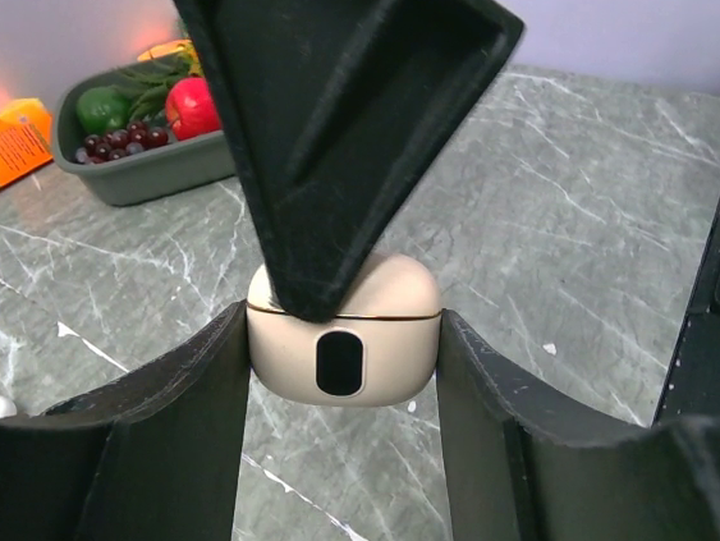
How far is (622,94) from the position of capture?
0.581 meters

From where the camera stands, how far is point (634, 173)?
47.5 centimetres

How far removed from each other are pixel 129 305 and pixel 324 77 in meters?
0.386

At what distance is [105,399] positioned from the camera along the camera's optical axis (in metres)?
0.081

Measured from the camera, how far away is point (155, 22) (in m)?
0.737

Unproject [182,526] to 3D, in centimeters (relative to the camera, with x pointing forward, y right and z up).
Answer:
(8.7, -3.1, -4.4)

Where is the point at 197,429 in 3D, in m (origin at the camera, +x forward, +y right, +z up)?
(0.093, -0.030, -0.029)

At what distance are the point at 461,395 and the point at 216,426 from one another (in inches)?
2.01

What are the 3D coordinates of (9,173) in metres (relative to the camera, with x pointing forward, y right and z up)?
(0.585, -0.409, 0.113)

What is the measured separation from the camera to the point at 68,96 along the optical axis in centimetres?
60.4

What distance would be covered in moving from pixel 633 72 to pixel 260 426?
2.055 feet

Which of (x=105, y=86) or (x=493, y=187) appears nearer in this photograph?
(x=493, y=187)

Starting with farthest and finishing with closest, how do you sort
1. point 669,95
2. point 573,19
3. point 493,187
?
point 573,19 → point 669,95 → point 493,187

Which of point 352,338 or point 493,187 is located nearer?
point 352,338

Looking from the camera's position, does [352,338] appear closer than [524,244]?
Yes

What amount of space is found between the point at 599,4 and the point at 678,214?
330 mm

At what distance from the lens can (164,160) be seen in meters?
0.495

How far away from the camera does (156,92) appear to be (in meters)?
0.597

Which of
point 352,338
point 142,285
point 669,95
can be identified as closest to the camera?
point 352,338

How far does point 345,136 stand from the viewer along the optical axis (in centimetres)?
10.6

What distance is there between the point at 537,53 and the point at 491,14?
0.684 m

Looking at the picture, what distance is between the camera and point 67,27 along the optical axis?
64.7 cm
